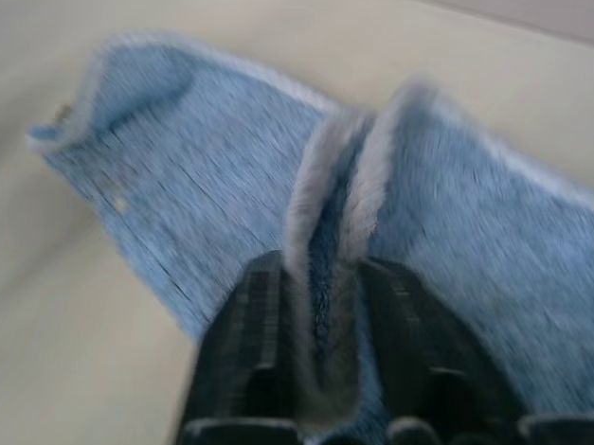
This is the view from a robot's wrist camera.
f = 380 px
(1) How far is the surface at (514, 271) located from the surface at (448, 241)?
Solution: Roughly 2.4 cm in a straight line.
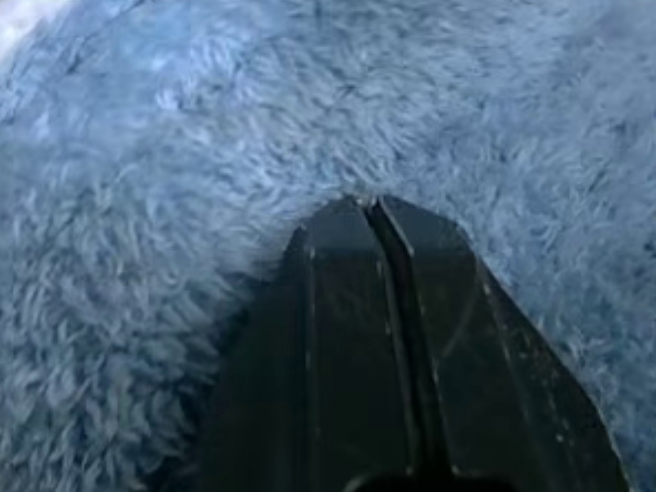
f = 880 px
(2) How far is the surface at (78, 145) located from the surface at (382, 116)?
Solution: Roughly 3.8 cm in a straight line.
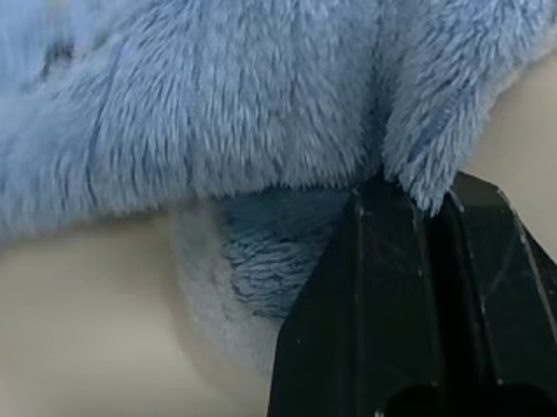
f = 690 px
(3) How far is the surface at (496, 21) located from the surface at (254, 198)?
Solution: Roughly 4.2 cm in a straight line.
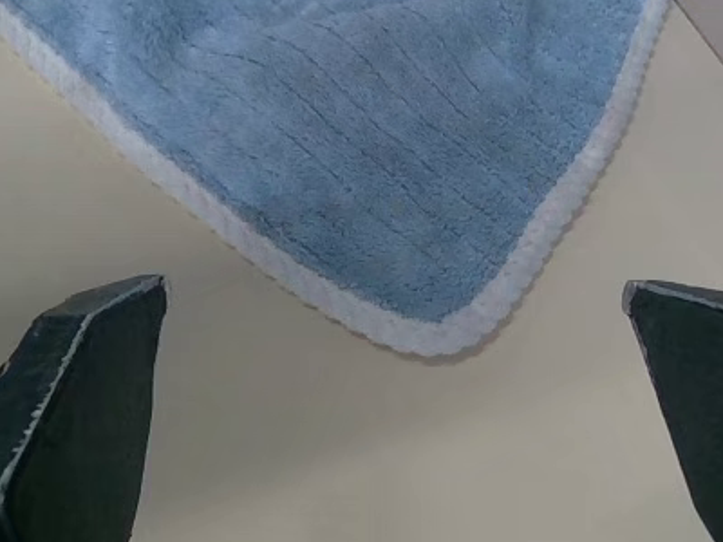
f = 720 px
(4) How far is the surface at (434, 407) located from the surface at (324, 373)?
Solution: Roughly 3.2 cm in a straight line.
